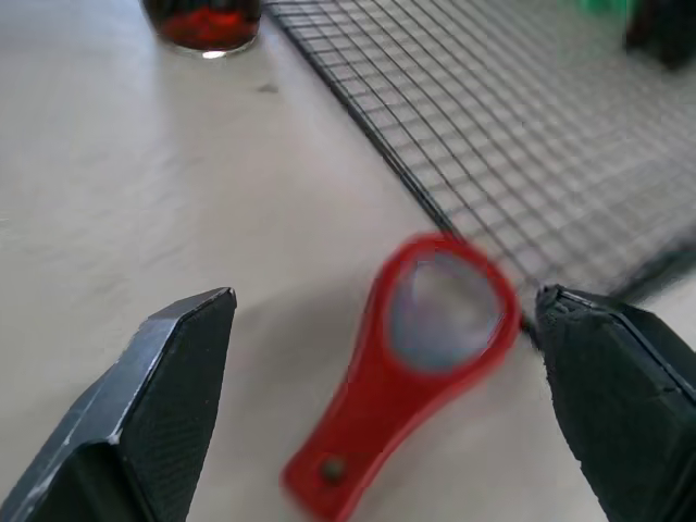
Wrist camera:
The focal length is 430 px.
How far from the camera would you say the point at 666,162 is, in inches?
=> 8.8
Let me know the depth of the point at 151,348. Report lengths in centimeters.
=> 6.8
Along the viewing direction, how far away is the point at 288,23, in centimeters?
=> 24.8
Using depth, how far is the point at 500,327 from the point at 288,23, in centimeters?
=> 21.1
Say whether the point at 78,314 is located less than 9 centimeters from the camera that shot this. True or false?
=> False
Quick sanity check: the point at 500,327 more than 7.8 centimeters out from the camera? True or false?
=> True
